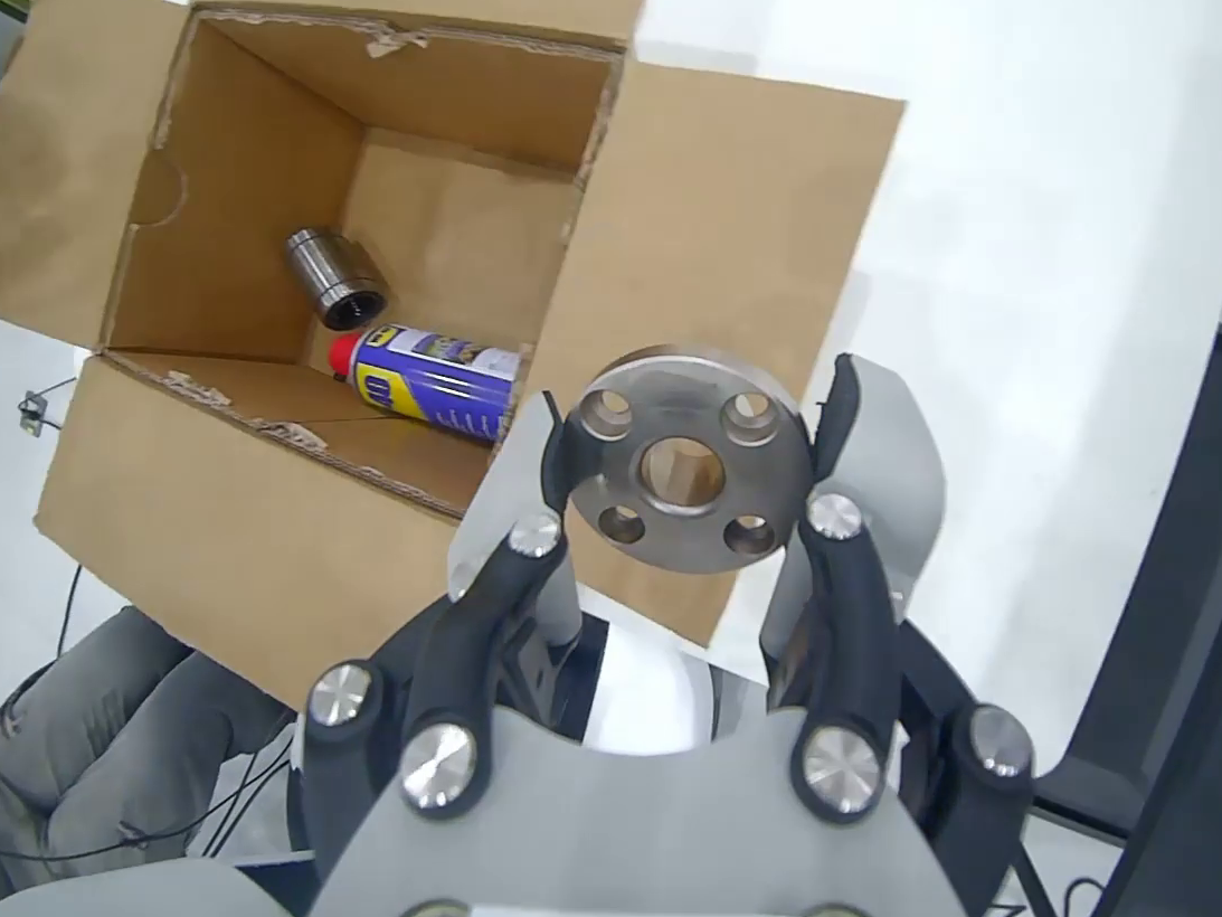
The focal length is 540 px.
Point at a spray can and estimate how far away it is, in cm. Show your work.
Location: (426, 376)
Endpoints: (410, 416), (431, 333)
Size in the image = √((431 - 410)² + (416 - 333)²) = 86 px
Physical size ≈ 6.1 cm
Depth = focal length × physical size / size in the image = 540 × 6.1 / 86 = 38.3 cm
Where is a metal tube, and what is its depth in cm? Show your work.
Location: (347, 298)
Endpoints: (306, 291), (362, 261)
Size in the image = √((362 - 306)² + (291 - 261)²) = 64 px
Physical size ≈ 4.6 cm
Depth = focal length × physical size / size in the image = 540 × 4.6 / 64 = 38.8 cm
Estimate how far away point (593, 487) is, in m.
0.122
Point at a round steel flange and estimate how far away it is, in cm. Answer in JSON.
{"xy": [699, 482], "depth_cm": 12.2}
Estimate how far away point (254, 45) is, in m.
0.339
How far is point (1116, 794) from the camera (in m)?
0.744
